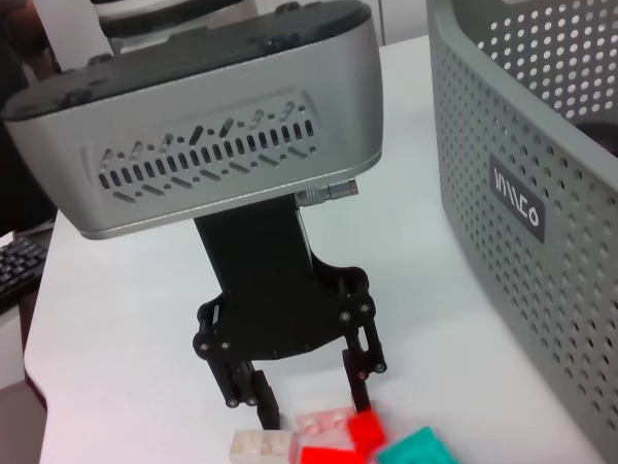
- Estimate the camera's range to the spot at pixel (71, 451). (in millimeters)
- 347 mm.
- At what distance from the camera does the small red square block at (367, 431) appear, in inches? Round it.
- 12 in.
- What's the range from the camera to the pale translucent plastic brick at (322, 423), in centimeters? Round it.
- 33 cm.
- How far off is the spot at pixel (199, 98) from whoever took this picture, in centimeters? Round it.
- 19 cm.
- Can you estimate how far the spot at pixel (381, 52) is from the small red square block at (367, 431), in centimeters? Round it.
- 52 cm.
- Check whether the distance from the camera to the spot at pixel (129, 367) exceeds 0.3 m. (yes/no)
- Yes.
